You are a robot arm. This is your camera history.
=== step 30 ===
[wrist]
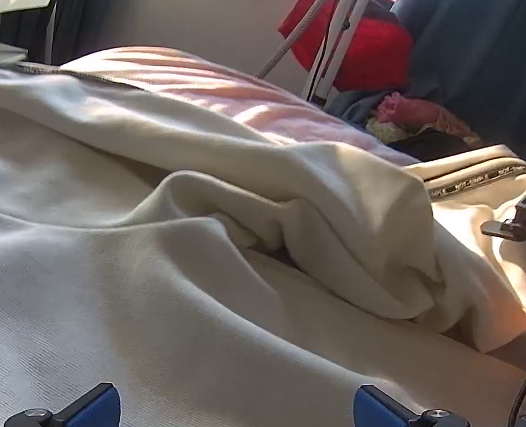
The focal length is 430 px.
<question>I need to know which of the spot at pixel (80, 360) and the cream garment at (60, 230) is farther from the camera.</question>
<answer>the cream garment at (60, 230)</answer>
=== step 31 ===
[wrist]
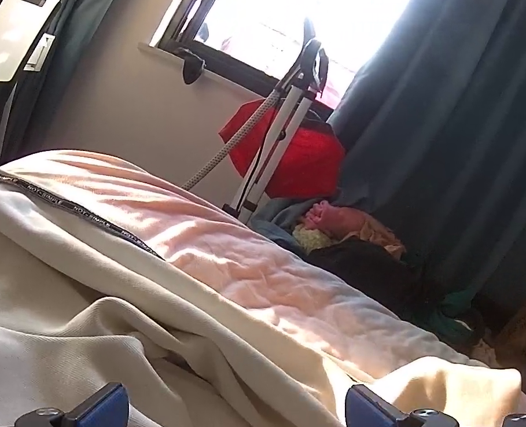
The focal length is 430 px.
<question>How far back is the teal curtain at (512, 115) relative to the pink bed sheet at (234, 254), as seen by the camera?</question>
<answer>around 98.1 cm</answer>
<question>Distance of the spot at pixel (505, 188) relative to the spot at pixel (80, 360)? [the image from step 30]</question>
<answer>around 44.6 cm</answer>
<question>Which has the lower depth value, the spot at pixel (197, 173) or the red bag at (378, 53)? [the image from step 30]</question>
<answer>the spot at pixel (197, 173)</answer>
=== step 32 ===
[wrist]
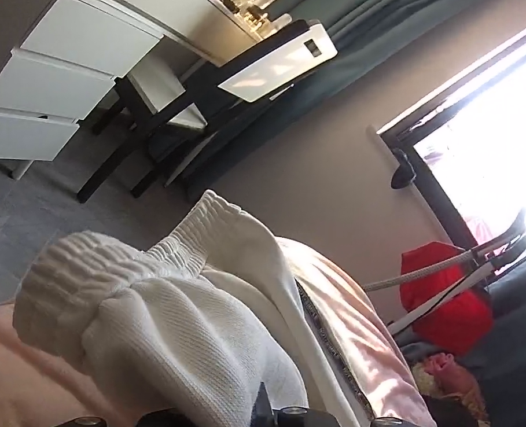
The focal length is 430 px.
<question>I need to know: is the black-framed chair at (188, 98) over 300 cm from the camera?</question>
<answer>nope</answer>
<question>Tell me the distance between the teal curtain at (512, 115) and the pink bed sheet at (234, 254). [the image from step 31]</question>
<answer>around 154.2 cm</answer>
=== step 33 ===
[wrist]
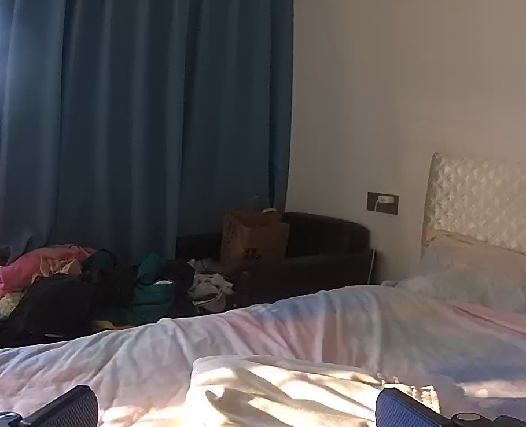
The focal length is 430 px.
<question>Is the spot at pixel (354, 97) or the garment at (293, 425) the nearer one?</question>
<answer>the garment at (293, 425)</answer>
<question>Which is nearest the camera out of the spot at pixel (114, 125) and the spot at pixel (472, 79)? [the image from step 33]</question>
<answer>the spot at pixel (472, 79)</answer>
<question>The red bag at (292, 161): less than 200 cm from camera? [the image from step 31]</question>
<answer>yep</answer>
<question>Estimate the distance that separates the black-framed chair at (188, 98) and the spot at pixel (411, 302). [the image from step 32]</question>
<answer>around 98.0 cm</answer>
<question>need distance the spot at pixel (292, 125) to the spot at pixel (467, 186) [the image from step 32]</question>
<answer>around 82.8 cm</answer>
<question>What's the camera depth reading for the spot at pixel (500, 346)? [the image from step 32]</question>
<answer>around 150.1 cm</answer>
